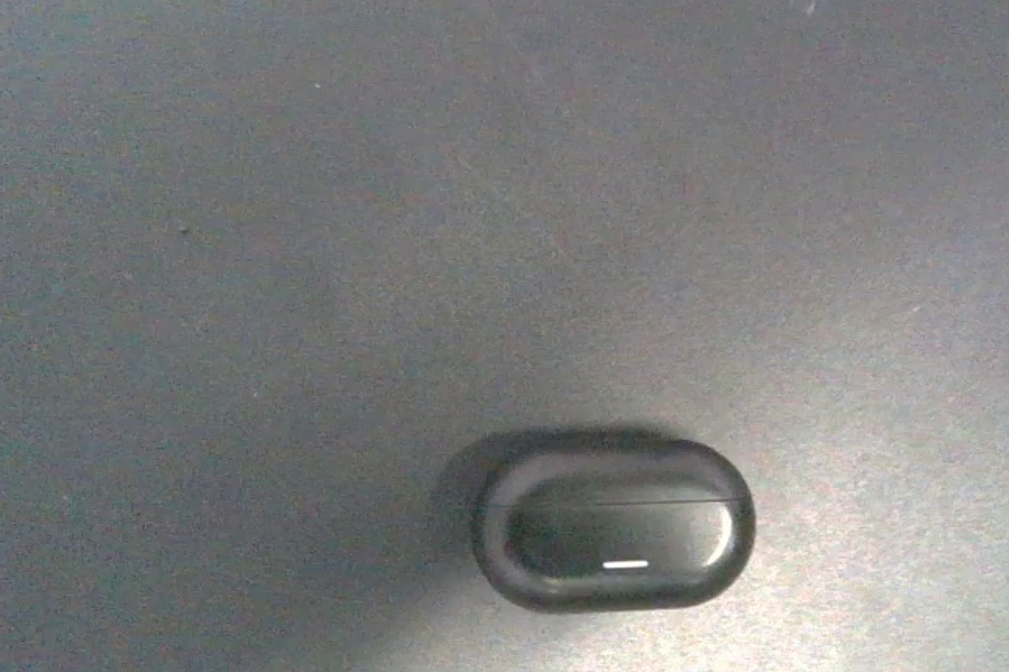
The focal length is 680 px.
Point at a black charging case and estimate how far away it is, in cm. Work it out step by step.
Pixel: (615, 521)
Opposite edges: (473, 525), (754, 525)
Apparent size = 754 - 473 = 281 px
True size: about 6.6 cm
Distance from the camera = focal length * true size / apparent size = 680 * 6.6 / 281 = 16.0 cm
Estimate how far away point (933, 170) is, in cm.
19.7
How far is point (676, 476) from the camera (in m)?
0.162
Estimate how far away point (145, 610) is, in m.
0.155
